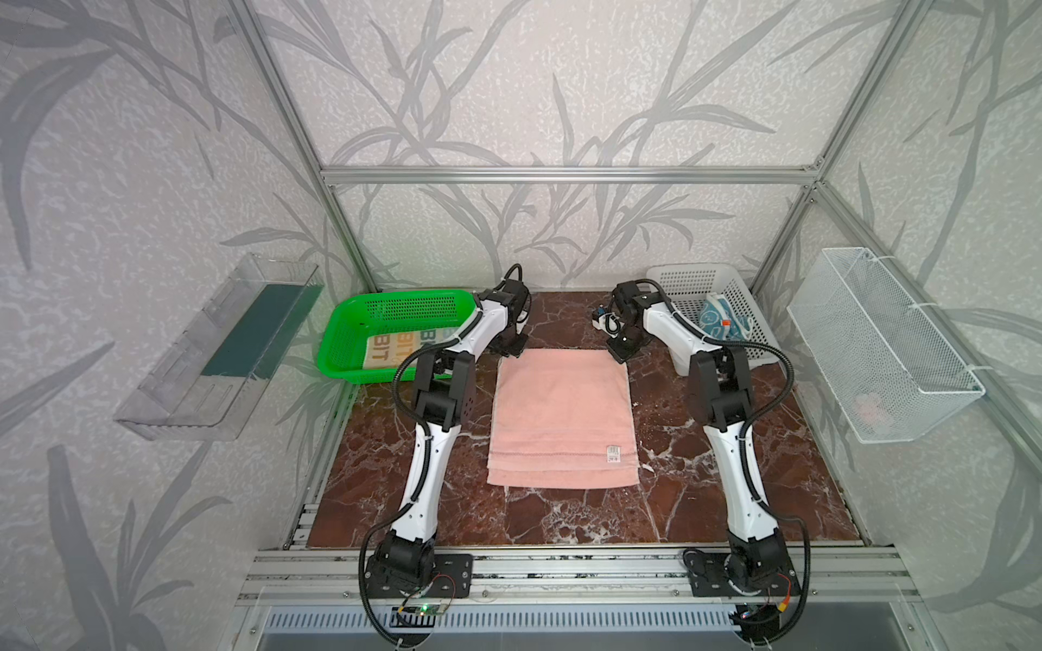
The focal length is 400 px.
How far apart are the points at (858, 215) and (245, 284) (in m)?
1.269
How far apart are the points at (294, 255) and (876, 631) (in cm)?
136.4
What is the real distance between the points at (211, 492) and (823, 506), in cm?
116.9
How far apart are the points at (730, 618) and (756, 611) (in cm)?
7.7
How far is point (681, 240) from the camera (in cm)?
114.9
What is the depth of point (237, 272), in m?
0.728
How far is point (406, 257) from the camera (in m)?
1.183
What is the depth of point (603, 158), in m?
0.967
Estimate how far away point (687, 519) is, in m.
0.828
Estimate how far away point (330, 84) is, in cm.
82.8
